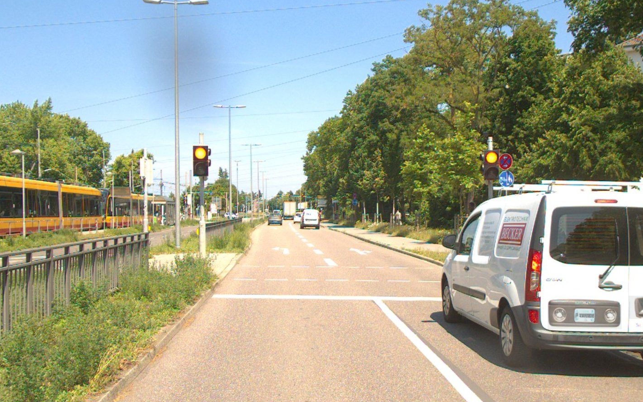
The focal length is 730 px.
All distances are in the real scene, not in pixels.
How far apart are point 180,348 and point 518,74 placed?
143 feet

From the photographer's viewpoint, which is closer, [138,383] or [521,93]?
[138,383]

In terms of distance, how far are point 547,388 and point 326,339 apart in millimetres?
3023

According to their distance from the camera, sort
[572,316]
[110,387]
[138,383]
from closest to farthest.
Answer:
[110,387] → [138,383] → [572,316]

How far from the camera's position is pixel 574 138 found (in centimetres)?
3866

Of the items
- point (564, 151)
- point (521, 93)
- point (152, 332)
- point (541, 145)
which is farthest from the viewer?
point (521, 93)

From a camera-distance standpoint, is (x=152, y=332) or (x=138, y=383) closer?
(x=138, y=383)

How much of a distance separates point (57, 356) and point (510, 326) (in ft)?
14.7

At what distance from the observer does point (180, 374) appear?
6.93 metres

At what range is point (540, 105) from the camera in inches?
1881

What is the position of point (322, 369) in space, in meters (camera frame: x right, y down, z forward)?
(0.01, 1.58, 7.22)

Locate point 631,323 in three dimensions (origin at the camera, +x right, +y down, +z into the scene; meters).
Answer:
(2.88, 1.08, 6.79)

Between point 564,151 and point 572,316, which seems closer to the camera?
point 572,316

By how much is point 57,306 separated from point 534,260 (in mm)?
5584

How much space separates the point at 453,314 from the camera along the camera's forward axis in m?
10.4

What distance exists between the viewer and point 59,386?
5.13 m

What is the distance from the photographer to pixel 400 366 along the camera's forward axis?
7.31 m

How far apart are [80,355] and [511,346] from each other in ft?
14.1

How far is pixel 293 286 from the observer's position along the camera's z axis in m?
15.2

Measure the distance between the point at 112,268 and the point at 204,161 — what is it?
22.0ft

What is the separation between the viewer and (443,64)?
50334 mm

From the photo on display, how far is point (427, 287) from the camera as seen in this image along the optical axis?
15.5m

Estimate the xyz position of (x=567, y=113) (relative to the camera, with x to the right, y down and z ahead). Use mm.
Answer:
(13767, -4636, 41126)
